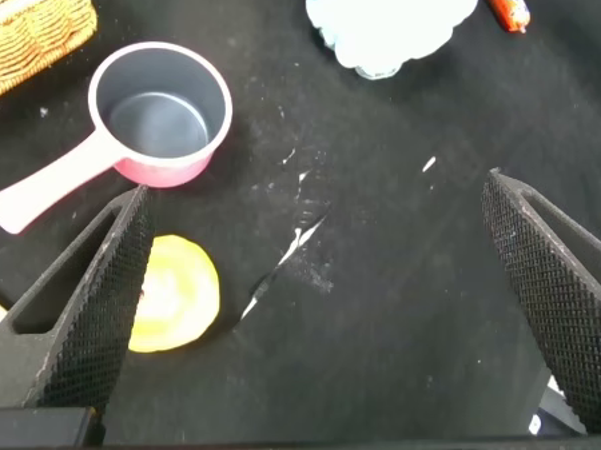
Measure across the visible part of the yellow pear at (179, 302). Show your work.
Physical size ≈ 6.2 cm
Edges: (168, 349), (194, 242)
Size in the image = √((194 − 168)² + (349 − 242)²) = 110 px
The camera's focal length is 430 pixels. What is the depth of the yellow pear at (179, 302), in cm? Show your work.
Distance = focal length × physical size / size in the image = 430 × 6.2 / 110 = 24.2 cm
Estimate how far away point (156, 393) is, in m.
0.27
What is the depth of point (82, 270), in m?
0.09
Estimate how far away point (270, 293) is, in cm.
31.4
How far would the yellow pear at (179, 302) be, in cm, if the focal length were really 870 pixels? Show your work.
Distance = focal length × physical size / size in the image = 870 × 6.2 / 110 = 49.0 cm
